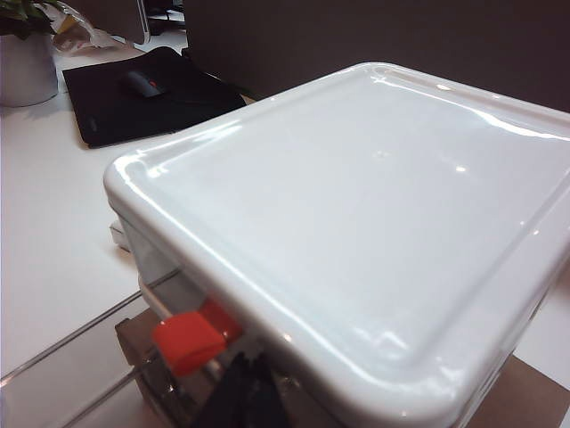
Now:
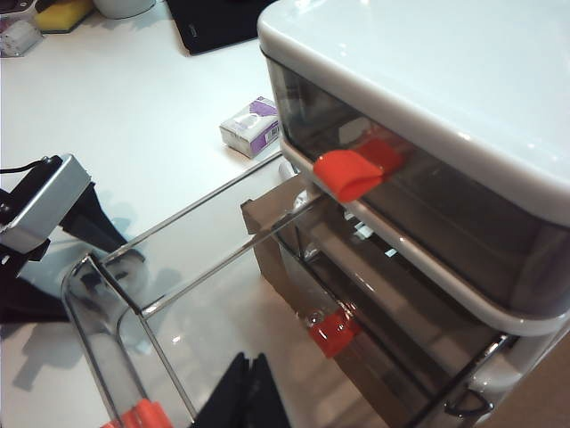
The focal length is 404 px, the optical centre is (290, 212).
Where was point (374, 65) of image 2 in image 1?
[211, 234]
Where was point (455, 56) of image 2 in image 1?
[290, 228]
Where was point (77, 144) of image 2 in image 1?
out of view
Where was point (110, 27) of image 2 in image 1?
[4, 115]
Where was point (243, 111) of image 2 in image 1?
hidden
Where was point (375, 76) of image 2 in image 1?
[209, 248]
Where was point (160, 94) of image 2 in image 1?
[49, 188]
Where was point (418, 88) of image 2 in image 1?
[248, 267]
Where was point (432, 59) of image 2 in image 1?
[268, 230]
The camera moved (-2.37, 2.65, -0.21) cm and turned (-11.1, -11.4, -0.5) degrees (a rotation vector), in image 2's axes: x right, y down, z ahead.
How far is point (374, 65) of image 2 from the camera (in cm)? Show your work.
Match in image 1: (211, 234)
Lens distortion: small
Corrected for the turn = (211, 234) rotated by (11.1, 11.4, 0.5) degrees = (292, 155)
Parallax in y = 155 - 65 = 90 px
Pixels from centre = 155 - 212 = -57 px
Depth = (focal length * move down - pixels from centre * move ahead) / parallax = (404 * 2.65 - (-57) * (-0.21)) / 90 = (1070.6 - 11.97) / 90 = 1058.63 / 90 = 11.8 cm
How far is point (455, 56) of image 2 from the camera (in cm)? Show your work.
Match in image 1: (290, 228)
Lens distortion: small
Corrected for the turn = (290, 228) rotated by (11.1, 11.4, 0.5) degrees = (372, 149)
Parallax in y = 149 - 56 = 93 px
Pixels from centre = 149 - 212 = -63 px
Depth = (focal length * move down - pixels from centre * move ahead) / parallax = (404 * 2.65 - (-63) * (-0.21)) / 93 = (1070.6 - 13.23) / 93 = 1057.37 / 93 = 11.4 cm
